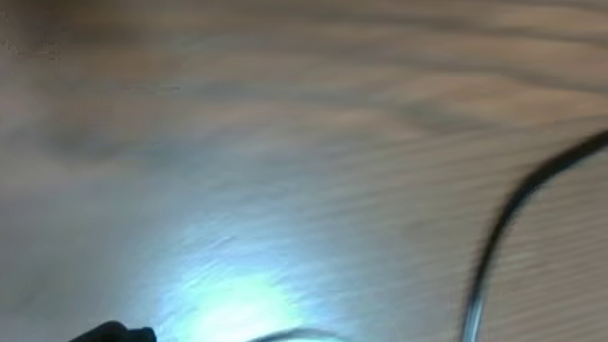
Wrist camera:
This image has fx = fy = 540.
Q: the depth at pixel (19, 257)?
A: About 167 mm.
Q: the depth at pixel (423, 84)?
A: About 178 mm.
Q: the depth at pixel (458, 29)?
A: About 176 mm.
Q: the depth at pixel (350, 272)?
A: About 189 mm.
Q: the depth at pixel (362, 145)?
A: About 179 mm.
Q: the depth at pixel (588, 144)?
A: About 198 mm.
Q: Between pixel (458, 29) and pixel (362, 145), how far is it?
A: Estimated: 51 mm.
